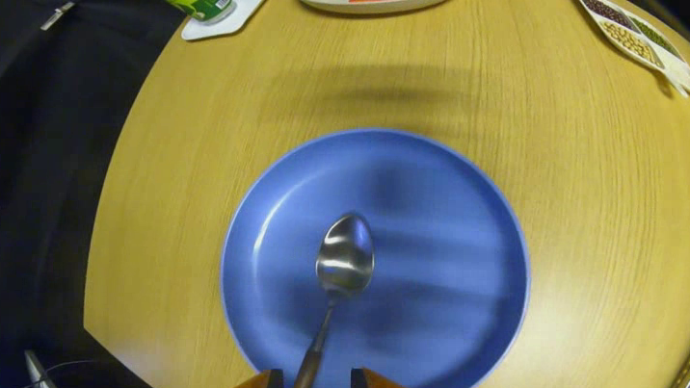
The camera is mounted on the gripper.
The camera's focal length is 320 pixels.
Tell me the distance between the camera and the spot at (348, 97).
Its depth is about 263 mm.
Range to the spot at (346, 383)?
About 178 mm.
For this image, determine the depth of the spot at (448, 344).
It's roughly 170 mm from the lens.
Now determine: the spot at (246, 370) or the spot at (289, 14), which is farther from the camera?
That's the spot at (289, 14).
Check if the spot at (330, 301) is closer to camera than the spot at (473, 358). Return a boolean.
False
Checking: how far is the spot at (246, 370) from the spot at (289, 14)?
Looks like 447 mm.
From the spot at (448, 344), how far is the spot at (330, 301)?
Around 88 mm.
